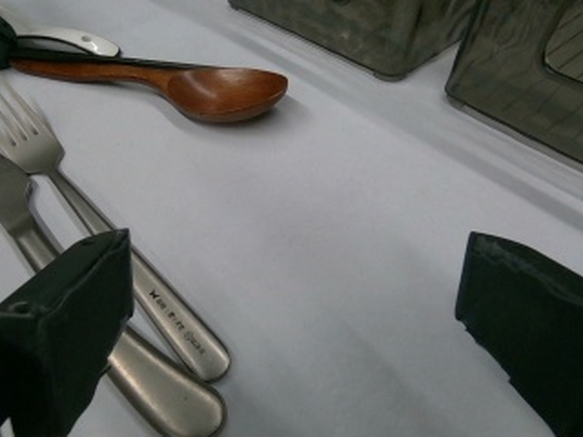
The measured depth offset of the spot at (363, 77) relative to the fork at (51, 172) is 2 inches.
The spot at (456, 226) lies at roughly 6 inches from the camera.
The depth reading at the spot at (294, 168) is 7 inches.
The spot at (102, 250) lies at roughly 3 inches from the camera.
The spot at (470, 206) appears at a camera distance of 6 inches.
